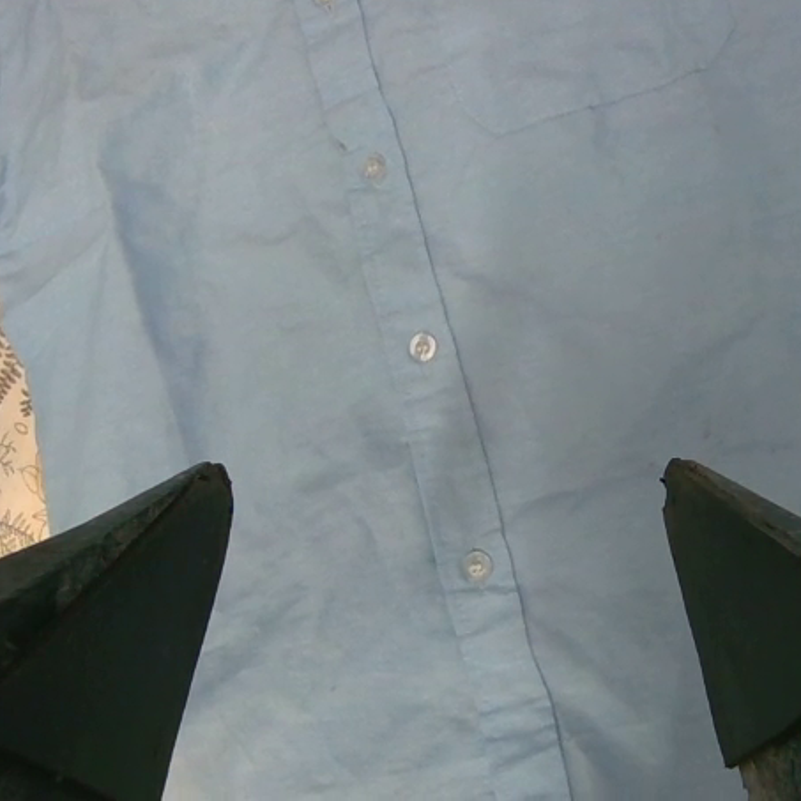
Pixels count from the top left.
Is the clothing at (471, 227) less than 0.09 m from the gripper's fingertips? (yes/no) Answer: No
